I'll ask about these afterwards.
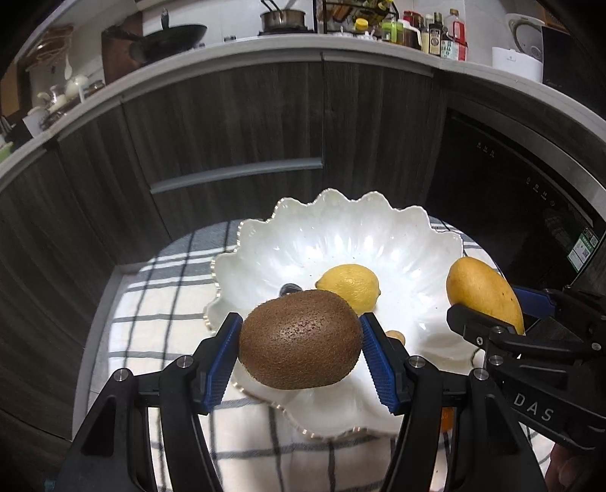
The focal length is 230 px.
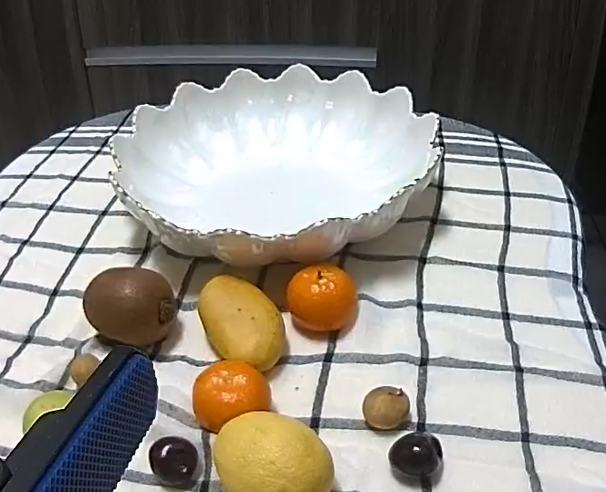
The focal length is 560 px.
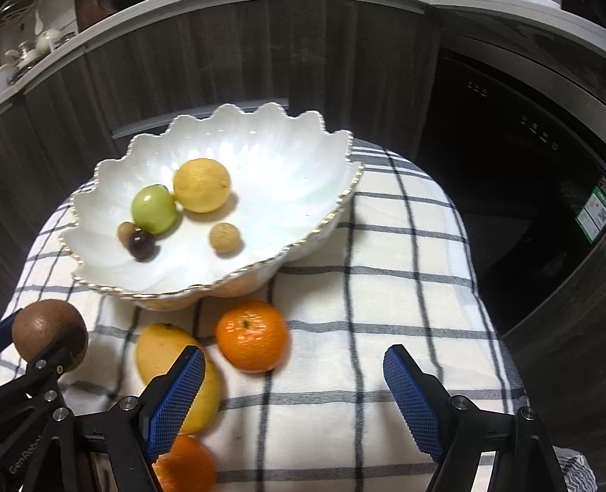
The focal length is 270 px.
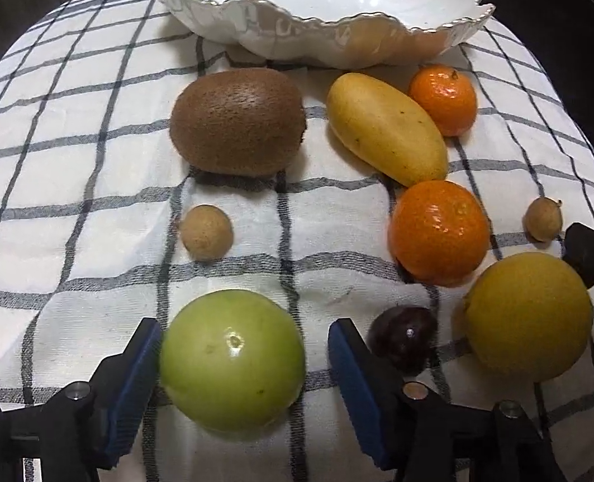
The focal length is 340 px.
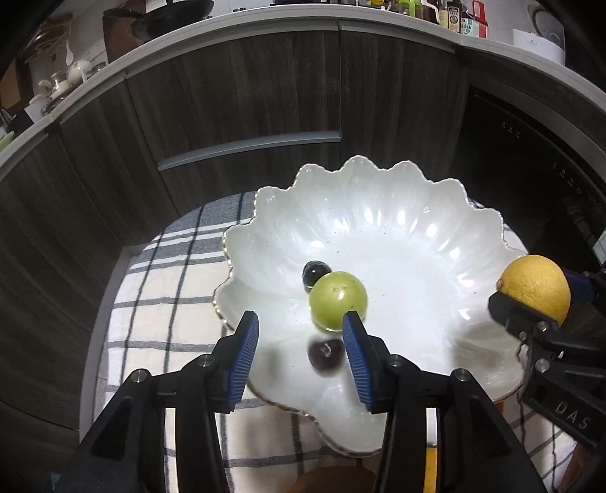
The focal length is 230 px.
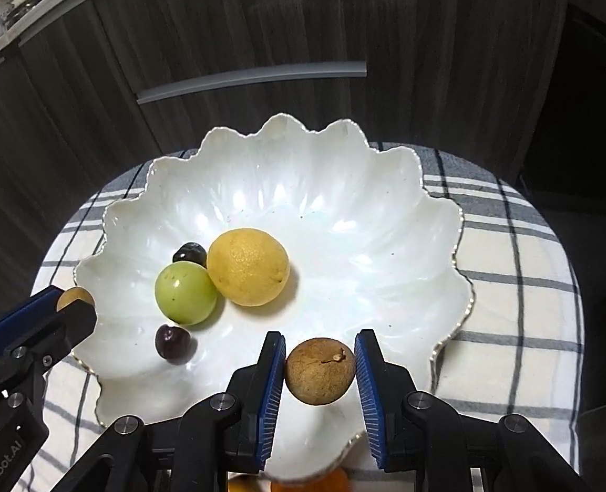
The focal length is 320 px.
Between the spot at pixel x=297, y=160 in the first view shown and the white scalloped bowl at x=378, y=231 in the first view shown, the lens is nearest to the white scalloped bowl at x=378, y=231 in the first view shown.
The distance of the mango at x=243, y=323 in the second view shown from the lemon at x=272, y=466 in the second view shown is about 11.8cm.
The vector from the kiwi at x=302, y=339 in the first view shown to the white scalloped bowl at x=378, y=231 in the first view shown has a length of 24.4cm.
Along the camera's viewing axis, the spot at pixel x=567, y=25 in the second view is 86.7cm out.
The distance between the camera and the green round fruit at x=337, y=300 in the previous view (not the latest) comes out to 17.0cm.
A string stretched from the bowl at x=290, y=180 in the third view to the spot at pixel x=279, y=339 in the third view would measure 18.4cm.
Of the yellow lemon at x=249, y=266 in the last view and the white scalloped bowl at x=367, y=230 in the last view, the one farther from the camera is the white scalloped bowl.
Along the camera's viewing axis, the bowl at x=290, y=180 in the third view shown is 28.6cm out.
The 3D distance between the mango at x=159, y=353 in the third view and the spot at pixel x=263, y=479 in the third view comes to 10.3cm.
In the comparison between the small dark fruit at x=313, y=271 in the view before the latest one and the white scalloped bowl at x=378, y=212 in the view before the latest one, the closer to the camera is the small dark fruit.
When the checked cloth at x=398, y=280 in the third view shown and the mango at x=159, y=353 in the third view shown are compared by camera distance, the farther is the checked cloth.
